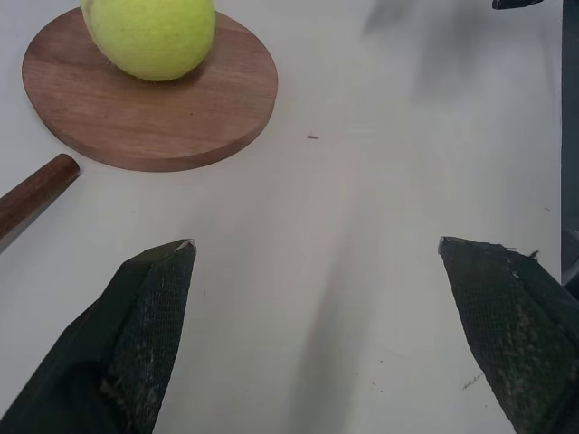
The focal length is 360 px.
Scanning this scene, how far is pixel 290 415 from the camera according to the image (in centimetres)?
14.2

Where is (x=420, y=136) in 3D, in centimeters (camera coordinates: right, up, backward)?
(8.8, 5.5, -23.7)

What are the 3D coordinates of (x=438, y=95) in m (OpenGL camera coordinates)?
(0.112, 0.093, -0.264)

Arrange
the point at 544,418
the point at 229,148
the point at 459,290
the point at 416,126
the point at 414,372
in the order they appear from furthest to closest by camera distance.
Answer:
1. the point at 416,126
2. the point at 229,148
3. the point at 414,372
4. the point at 459,290
5. the point at 544,418

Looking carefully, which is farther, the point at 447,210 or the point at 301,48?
the point at 301,48

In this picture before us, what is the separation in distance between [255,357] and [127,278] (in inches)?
3.62

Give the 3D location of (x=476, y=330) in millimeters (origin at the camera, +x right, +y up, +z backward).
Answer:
(44, -26, -83)

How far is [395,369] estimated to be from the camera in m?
0.159

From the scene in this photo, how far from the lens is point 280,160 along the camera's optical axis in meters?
0.207

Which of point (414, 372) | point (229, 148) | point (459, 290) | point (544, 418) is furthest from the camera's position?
point (229, 148)

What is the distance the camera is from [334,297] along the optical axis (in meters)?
0.171

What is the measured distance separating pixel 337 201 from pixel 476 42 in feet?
0.757

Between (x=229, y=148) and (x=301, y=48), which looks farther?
(x=301, y=48)

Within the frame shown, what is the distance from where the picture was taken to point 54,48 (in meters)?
0.203

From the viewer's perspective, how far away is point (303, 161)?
21.0 cm

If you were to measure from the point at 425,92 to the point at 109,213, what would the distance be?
228 mm

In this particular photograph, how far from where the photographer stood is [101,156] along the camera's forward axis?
0.181m

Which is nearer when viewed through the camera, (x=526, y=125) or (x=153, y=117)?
(x=153, y=117)

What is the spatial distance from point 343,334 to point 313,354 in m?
0.017

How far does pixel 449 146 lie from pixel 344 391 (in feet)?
0.564

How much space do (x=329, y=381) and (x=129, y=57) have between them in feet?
0.602

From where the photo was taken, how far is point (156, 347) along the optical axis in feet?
0.241

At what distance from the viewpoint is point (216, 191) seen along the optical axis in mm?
189
